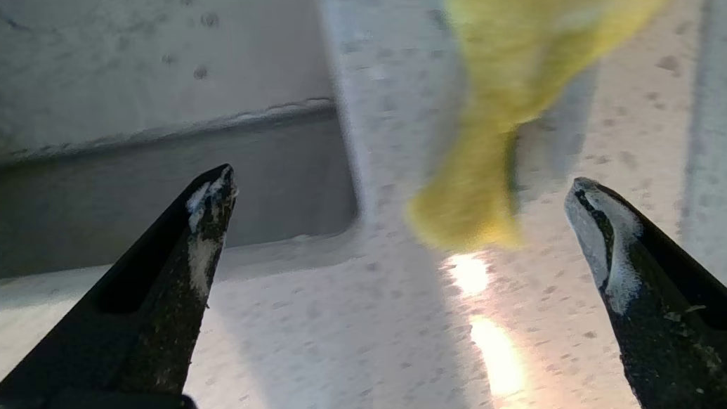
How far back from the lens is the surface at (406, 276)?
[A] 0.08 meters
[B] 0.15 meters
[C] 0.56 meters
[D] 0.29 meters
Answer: [B]
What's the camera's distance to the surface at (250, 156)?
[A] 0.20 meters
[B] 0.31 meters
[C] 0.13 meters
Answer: [B]
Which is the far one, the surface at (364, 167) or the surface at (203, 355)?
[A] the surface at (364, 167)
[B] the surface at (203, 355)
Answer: [B]
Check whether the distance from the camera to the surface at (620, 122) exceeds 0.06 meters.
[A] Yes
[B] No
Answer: [A]
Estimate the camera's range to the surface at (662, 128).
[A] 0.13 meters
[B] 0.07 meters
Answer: [A]
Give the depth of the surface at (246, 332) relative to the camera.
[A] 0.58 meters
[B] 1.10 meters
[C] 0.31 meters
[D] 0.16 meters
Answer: [D]
